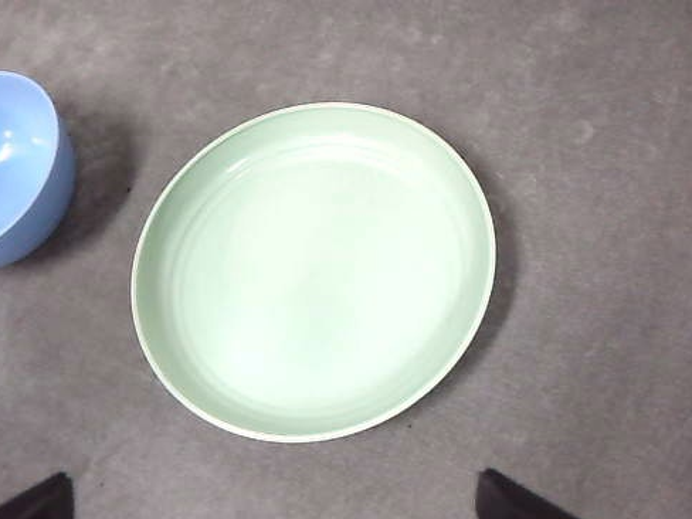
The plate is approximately 20 cm in width.
